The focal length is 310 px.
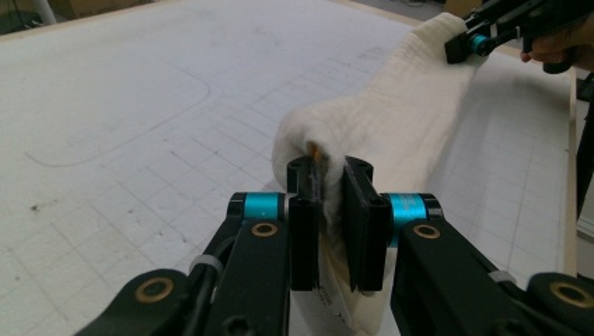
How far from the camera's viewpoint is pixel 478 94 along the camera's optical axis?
12.53 inches

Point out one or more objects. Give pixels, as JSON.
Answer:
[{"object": "cream cloth", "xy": [398, 118]}]

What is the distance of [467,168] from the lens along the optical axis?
9.07 inches

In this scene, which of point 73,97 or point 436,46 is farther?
point 436,46

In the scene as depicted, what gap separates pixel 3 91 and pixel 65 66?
0.054 m

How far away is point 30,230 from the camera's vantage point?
16.3 cm

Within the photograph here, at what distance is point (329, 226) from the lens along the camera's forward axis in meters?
0.100

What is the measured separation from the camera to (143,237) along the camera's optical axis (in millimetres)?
165

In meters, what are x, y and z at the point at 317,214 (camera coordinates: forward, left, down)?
(0.081, -0.005, 0.012)

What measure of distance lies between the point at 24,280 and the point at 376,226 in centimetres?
16.8

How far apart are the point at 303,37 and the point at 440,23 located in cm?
17.1

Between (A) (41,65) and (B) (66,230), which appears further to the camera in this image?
(A) (41,65)

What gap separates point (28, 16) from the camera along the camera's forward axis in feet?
5.737

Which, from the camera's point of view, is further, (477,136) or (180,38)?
(180,38)

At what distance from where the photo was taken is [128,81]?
276mm

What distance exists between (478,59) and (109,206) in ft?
1.052

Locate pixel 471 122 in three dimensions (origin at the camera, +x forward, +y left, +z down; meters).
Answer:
(0.278, -0.160, -0.042)

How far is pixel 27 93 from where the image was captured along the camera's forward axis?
0.825 feet
